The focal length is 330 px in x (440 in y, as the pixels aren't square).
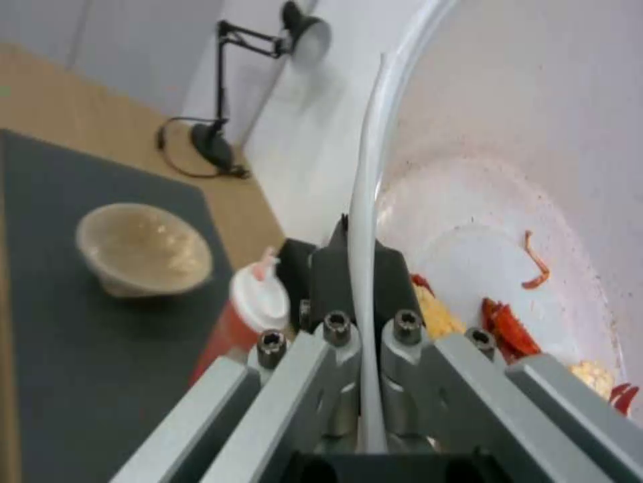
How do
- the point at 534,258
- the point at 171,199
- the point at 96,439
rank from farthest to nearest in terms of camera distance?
the point at 171,199, the point at 96,439, the point at 534,258

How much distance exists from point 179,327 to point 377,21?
745 millimetres

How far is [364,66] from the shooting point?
0.886 m

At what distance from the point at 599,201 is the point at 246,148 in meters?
1.101

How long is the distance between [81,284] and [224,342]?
0.246 m

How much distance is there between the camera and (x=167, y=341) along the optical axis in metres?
0.525

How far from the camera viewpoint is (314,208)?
0.959m

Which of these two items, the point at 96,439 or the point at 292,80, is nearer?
the point at 96,439

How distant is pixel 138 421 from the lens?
437mm

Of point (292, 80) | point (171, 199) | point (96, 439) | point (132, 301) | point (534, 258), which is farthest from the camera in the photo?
point (292, 80)

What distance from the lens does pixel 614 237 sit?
19.3 centimetres

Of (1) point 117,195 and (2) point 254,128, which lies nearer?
(1) point 117,195

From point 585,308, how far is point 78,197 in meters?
0.698

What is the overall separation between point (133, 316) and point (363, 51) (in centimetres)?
73.6

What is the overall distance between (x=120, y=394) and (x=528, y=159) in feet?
1.669

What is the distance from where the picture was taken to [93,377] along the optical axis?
43.1 cm

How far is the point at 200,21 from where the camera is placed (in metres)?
1.302

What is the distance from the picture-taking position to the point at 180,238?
1.981ft

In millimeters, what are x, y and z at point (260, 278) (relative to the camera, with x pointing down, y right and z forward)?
(40, -83, 448)

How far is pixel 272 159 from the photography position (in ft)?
3.559

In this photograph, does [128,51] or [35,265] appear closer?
[35,265]

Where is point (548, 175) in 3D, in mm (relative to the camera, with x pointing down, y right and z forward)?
(-29, 140, 199)

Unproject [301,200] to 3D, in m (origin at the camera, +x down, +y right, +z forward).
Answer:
(-0.087, -0.060, 0.990)
